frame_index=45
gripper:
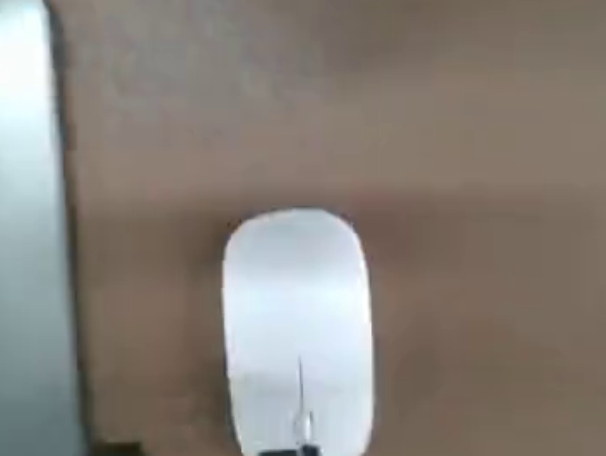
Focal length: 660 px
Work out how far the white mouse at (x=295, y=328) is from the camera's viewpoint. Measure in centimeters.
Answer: It's 25.9 cm away.
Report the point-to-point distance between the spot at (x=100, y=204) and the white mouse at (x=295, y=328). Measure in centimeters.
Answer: I get 9.2 cm.
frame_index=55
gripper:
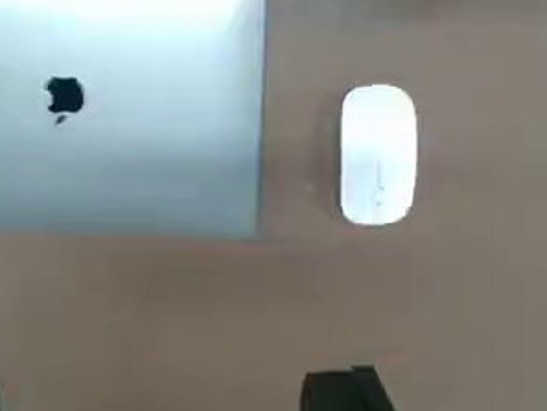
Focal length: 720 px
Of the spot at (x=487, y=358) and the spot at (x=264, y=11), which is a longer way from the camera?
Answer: The farther one is the spot at (x=487, y=358).
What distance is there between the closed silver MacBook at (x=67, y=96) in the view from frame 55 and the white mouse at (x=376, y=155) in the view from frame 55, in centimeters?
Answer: It's about 24.6 cm.
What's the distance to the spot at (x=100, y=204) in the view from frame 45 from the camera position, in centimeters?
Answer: The depth is 26.1 cm.
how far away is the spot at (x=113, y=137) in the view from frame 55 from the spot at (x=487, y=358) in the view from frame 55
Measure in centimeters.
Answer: Best guess: 36.5 cm.
